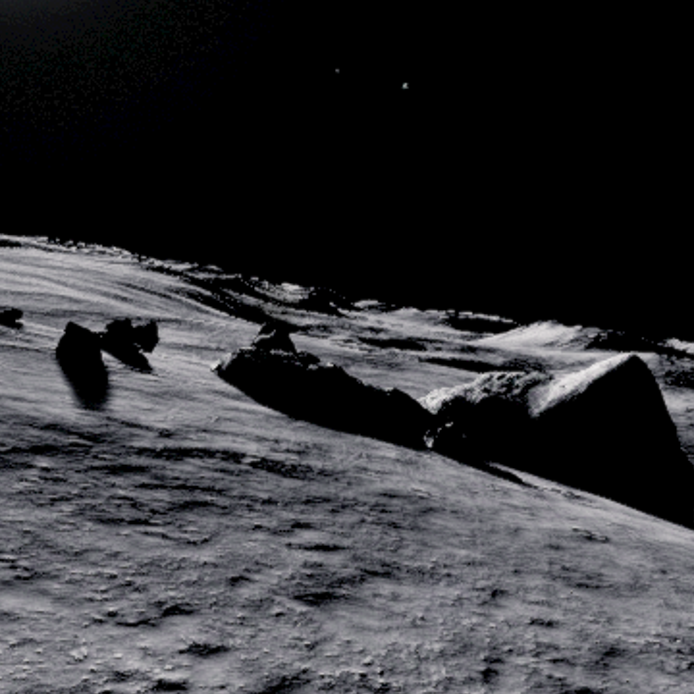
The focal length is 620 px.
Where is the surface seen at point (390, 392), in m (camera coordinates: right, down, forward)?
(2.06, 2.39, 29.17)

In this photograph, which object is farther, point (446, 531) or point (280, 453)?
point (280, 453)

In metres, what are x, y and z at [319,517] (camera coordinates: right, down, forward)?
(-0.60, 3.76, 12.90)

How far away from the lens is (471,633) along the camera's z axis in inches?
363

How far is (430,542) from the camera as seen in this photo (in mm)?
12700

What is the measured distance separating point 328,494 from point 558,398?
680 inches

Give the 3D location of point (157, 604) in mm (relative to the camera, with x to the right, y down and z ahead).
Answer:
(-2735, 3750, 8445)

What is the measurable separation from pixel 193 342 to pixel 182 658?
224 ft

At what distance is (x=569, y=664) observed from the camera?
882cm

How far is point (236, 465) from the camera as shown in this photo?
1529 cm

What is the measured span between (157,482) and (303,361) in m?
17.3

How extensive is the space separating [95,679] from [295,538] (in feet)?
17.4

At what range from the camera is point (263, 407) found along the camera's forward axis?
2340 centimetres

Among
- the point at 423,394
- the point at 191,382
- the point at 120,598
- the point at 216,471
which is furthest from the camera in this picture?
the point at 423,394

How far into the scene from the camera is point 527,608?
34.4 ft

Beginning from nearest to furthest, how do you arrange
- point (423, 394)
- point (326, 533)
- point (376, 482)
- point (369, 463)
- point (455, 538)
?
1. point (326, 533)
2. point (455, 538)
3. point (376, 482)
4. point (369, 463)
5. point (423, 394)

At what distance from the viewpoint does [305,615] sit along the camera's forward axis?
8.84 metres

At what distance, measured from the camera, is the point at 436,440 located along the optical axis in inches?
925

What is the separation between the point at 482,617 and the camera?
9.80 metres

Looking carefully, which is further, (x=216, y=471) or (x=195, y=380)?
(x=195, y=380)

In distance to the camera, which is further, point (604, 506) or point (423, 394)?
point (423, 394)

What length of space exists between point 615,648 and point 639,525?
9.85 m

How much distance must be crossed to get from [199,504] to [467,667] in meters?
6.47
